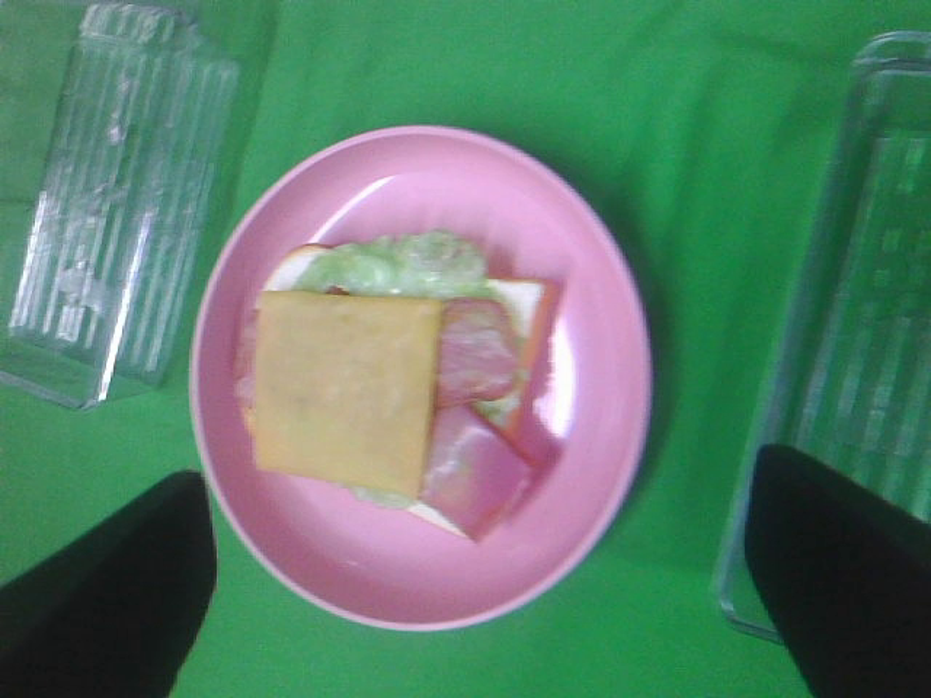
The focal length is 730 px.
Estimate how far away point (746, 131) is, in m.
0.285
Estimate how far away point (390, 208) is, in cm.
33.2
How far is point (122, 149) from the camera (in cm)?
39.5
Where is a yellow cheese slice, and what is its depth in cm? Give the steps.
Location: (344, 362)
Edges: (337, 482), (351, 298)
Apparent size = sqrt((351 - 337)^2 + (482 - 298)^2) = 185 px
Real size: about 7.9 cm
Distance = focal length * real size / apparent size = 730 * 7.9 / 185 = 31.2 cm
